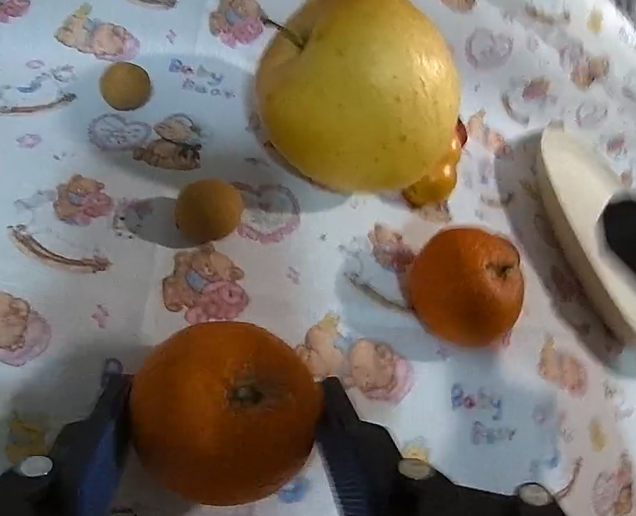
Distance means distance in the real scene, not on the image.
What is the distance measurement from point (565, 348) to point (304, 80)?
0.194 metres

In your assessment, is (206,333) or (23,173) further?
(23,173)

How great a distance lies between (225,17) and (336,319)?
0.556 ft

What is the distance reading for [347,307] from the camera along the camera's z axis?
0.544 ft

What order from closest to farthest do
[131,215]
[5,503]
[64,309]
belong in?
[5,503] < [64,309] < [131,215]

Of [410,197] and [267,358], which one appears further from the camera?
[410,197]

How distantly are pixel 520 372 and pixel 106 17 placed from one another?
10.99 inches

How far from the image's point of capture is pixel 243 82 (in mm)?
220

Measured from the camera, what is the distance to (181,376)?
0.091 m

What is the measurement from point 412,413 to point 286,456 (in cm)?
7.6

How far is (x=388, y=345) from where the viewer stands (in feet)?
0.538

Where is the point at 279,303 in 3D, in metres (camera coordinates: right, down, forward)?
(-0.014, 0.017, 0.155)

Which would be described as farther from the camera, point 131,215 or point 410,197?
point 410,197

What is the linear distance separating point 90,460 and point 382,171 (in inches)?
5.35

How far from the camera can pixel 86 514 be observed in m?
0.058

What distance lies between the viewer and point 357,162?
0.156 metres

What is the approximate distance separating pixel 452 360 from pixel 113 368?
0.435 ft

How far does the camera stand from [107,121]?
171mm

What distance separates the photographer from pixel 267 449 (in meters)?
0.089

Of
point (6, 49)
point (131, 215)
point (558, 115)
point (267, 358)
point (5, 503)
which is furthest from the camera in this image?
point (558, 115)

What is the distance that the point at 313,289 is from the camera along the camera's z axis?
0.164m

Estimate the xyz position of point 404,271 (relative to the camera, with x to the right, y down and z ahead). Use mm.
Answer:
(39, 6, 188)

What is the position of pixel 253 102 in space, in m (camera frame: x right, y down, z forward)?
(-0.031, -0.082, 0.213)
